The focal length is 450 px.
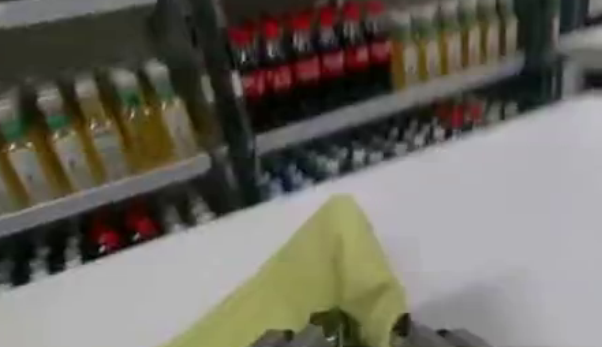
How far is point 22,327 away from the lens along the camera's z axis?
0.418 metres

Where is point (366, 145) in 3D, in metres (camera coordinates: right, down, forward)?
(0.199, -0.082, 1.352)

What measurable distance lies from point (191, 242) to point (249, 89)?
60.8cm

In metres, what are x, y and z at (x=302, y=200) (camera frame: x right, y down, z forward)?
(0.003, 0.033, 0.555)

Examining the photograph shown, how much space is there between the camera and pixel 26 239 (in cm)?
111.5

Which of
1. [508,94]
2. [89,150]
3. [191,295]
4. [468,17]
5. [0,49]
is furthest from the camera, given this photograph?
[508,94]

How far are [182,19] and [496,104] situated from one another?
3.354ft

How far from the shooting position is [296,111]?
1.133 meters

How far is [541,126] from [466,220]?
0.974 ft

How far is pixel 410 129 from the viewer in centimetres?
137.2

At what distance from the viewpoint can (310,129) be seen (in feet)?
3.640

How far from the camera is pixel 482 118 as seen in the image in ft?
4.428

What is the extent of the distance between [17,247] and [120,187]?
1.203 feet

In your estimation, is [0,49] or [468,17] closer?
[0,49]

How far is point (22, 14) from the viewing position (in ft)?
2.809

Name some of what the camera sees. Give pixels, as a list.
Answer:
- yellow-green shirt (262, 328)

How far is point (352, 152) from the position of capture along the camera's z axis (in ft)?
4.293

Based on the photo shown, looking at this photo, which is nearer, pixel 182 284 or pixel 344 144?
pixel 182 284
